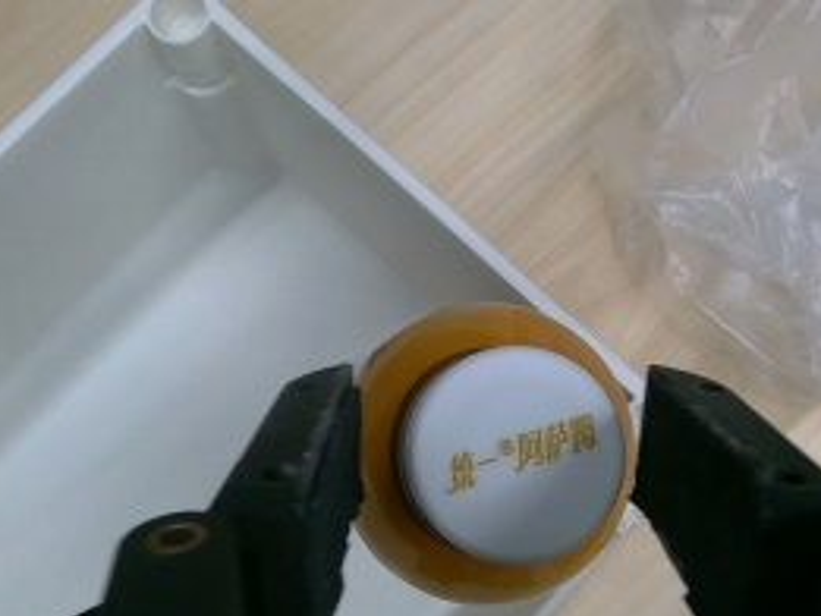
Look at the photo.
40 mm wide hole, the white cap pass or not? yes
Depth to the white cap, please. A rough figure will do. 77 mm
